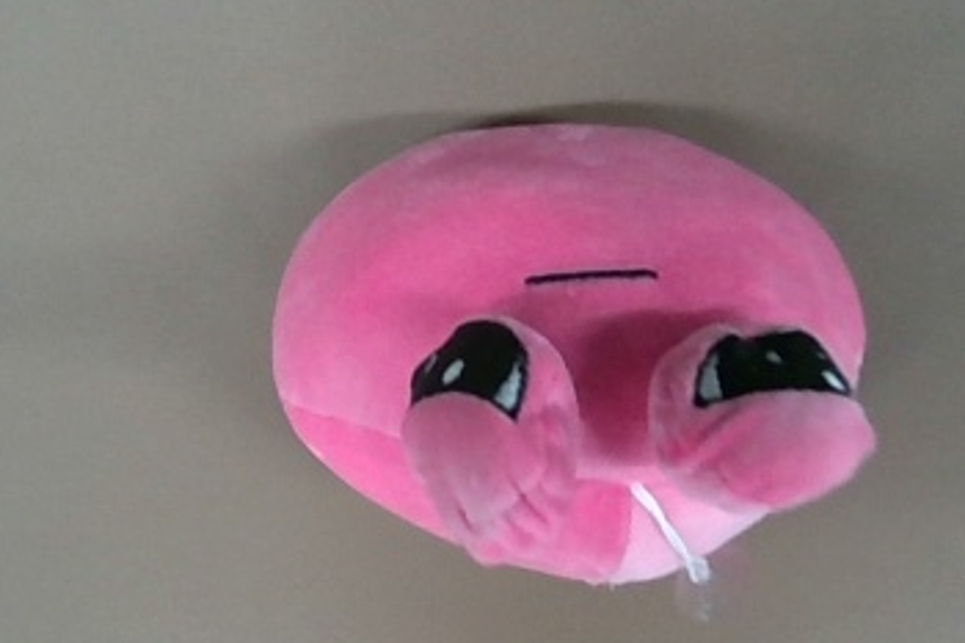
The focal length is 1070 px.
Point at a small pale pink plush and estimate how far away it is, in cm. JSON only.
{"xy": [569, 340], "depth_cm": 28.0}
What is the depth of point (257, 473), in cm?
45.5
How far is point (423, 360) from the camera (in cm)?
29.1
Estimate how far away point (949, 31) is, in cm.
38.2
